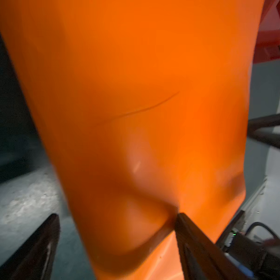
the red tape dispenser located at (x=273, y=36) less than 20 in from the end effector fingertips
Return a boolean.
True
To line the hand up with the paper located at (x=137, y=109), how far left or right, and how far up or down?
0.3 in to the right / 2.7 in up.
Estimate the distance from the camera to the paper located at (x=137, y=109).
Approximately 2.4 in.
